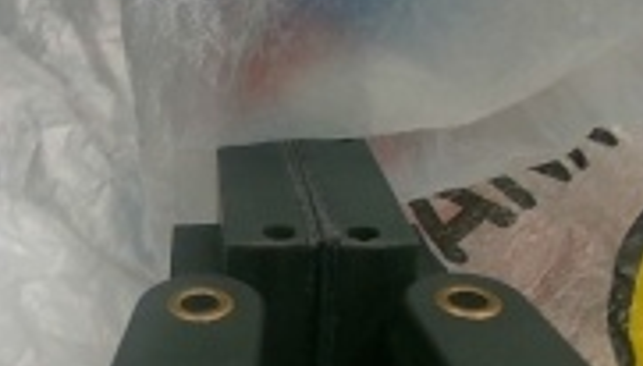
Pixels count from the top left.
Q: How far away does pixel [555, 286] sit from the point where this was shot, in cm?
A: ~16.6 cm
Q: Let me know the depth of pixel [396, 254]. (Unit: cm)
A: ~8.9 cm
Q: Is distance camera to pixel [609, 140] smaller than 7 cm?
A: nope
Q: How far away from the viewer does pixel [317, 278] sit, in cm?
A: ~9.1 cm
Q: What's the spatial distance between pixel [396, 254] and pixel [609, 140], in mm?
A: ~97 mm
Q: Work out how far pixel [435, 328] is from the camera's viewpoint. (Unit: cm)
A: ~7.6 cm
